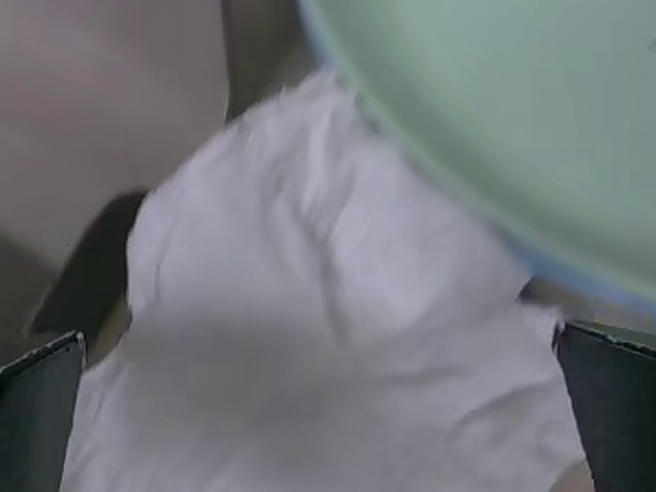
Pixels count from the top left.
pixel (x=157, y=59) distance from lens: 170 mm.
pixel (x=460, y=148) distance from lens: 145 mm.
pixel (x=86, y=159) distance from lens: 164 mm.
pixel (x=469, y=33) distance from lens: 158 mm.
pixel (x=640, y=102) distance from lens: 153 mm.
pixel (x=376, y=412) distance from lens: 127 mm.
